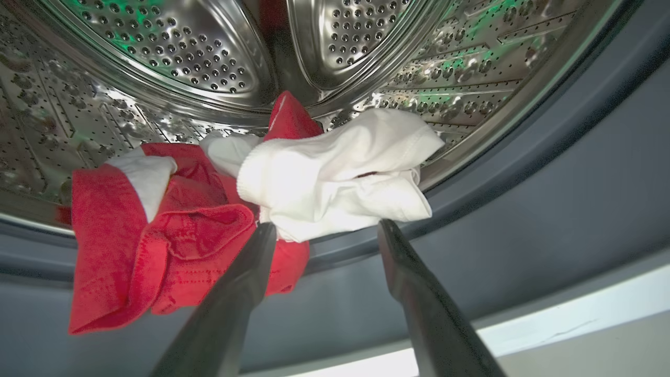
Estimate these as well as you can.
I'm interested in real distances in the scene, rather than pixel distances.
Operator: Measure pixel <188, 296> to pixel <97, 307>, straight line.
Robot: 37 mm
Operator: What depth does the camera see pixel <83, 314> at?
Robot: 106 mm
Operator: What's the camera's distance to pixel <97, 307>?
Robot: 107 mm
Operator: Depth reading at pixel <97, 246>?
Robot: 122 mm
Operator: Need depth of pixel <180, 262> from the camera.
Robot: 128 mm
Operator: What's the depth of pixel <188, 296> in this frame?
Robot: 122 mm
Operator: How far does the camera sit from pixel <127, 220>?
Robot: 139 mm
